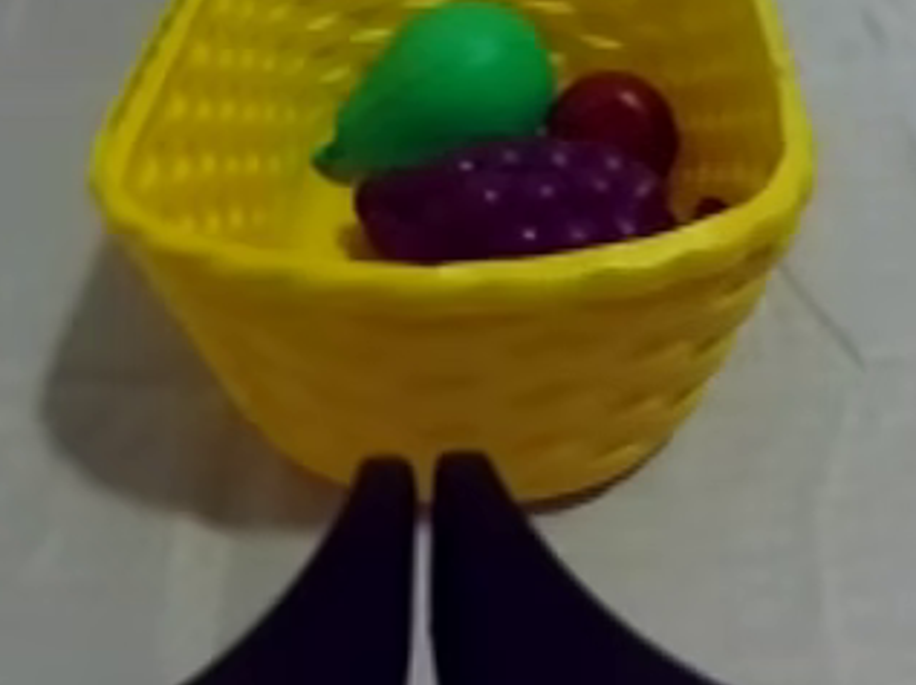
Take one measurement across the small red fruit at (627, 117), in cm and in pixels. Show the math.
True size ≈ 4.4 cm
Edges: (562, 94), (678, 136)
Size in the image = √((678 - 562)² + (136 - 94)²) = 123 px
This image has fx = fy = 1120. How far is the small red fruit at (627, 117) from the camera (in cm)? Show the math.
Distance from the camera = focal length · true size / size in the image = 1120 · 4.4 / 123 = 40.1 cm
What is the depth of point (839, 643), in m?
0.271
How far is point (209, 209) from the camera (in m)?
0.346
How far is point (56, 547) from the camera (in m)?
0.316
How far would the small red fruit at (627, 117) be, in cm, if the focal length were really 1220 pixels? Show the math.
Distance from the camera = focal length · true size / size in the image = 1220 · 4.4 / 123 = 43.6 cm
